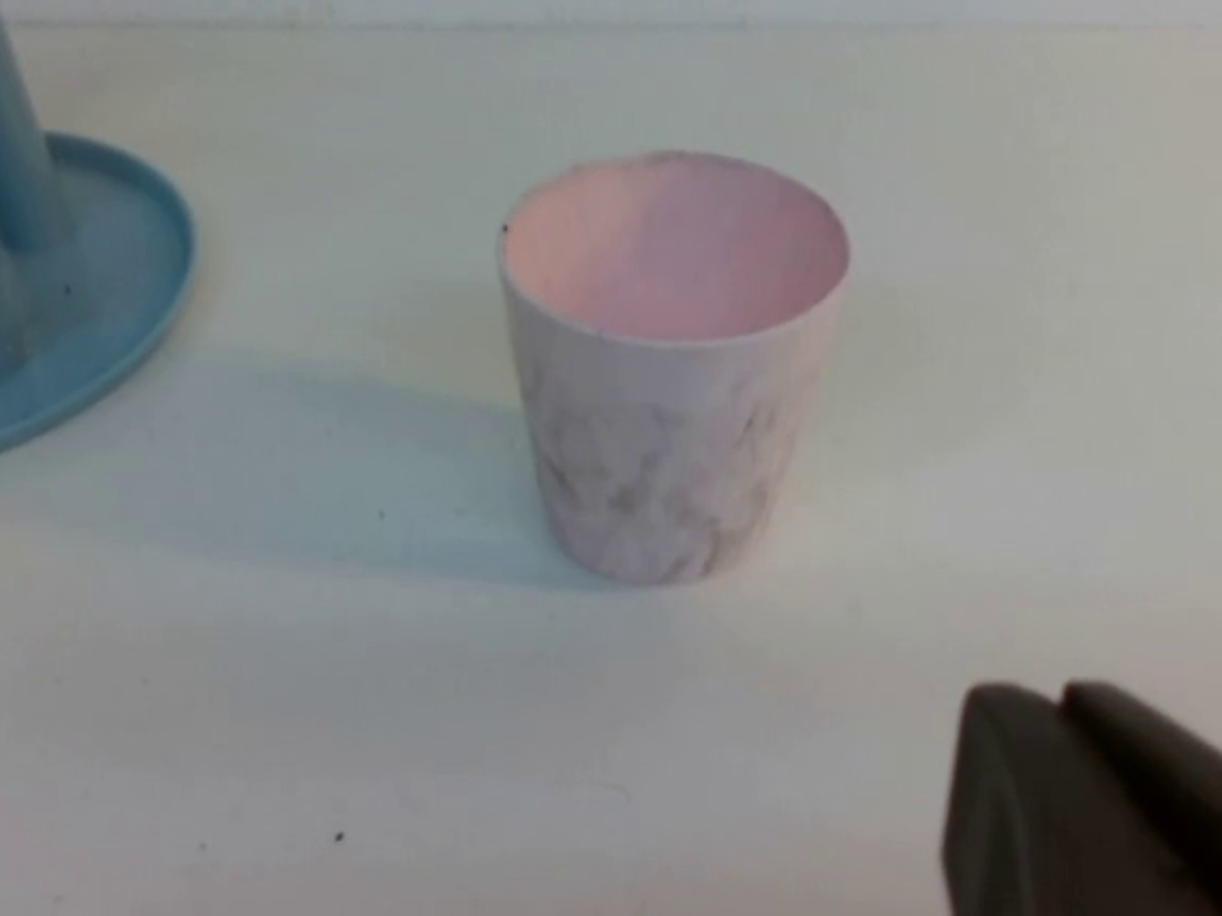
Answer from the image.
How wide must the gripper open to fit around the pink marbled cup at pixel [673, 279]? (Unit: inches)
2.7in
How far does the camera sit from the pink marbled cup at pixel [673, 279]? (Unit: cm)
35.2cm
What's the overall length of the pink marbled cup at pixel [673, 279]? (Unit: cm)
10.8cm
